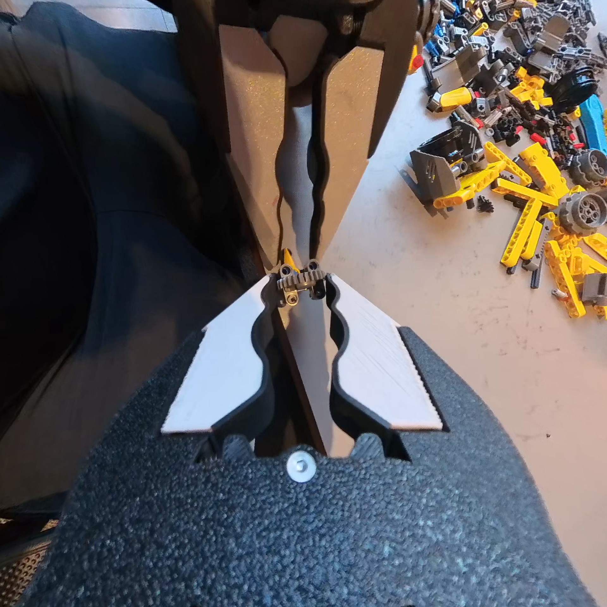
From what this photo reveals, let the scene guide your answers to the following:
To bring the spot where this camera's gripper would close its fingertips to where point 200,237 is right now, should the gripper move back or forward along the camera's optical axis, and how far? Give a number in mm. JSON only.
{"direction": "forward", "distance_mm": 157}

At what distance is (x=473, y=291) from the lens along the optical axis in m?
0.207

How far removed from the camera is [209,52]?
9.6 cm

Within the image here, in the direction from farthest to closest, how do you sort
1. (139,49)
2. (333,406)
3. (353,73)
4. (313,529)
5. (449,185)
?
(139,49), (449,185), (353,73), (333,406), (313,529)

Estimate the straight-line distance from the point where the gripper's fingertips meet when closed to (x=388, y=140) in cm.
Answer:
15.3

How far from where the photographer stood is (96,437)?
0.658 feet

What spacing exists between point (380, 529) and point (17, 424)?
27.6 centimetres

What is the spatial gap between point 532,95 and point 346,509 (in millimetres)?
396

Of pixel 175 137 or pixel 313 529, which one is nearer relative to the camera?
pixel 313 529

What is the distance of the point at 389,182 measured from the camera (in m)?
0.206

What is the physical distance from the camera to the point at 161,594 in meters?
0.037

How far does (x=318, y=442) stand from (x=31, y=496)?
226 mm

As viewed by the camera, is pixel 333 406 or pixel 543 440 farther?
pixel 543 440

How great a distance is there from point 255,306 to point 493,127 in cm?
28.8

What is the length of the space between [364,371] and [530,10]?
439mm

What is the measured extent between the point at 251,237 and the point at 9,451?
0.787ft

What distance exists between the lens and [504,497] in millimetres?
51

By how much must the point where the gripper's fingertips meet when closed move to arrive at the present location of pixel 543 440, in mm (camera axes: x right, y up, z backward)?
(188, -121, -46)

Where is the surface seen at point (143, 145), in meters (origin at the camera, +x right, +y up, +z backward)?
(-0.163, 0.161, -0.259)

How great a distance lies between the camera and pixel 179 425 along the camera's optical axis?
0.207 feet

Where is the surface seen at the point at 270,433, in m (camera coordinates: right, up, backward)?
(-0.021, -0.083, -0.162)

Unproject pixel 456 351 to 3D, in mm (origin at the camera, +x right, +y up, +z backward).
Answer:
(117, -37, -194)

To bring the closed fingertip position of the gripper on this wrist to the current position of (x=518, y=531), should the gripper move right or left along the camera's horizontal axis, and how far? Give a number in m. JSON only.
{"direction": "right", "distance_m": 0.040}

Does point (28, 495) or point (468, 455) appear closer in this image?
point (468, 455)

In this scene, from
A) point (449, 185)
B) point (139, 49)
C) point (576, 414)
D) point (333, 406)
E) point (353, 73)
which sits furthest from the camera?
point (139, 49)

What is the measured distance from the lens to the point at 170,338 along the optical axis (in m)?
0.225

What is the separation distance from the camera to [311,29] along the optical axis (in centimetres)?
11.1
